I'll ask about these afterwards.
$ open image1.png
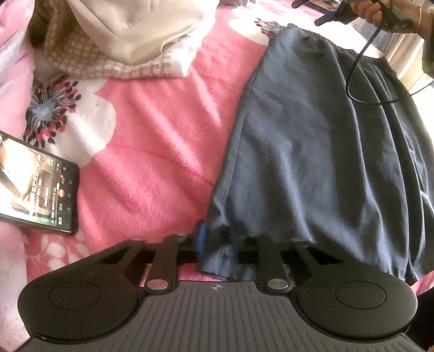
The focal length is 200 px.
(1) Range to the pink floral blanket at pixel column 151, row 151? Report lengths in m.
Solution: About 0.175m from the camera.
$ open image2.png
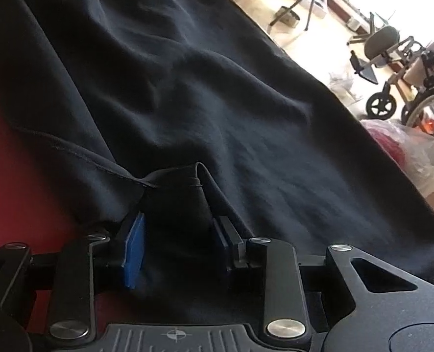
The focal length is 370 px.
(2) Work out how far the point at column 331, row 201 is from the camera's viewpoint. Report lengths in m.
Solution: 0.243m or so.
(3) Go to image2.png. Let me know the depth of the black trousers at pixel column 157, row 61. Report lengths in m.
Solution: Roughly 0.195m.
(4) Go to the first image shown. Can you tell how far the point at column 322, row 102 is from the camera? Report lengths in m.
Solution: Close to 0.208m.
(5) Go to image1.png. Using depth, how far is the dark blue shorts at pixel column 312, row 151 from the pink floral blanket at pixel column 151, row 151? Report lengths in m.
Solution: My estimate is 0.147m.
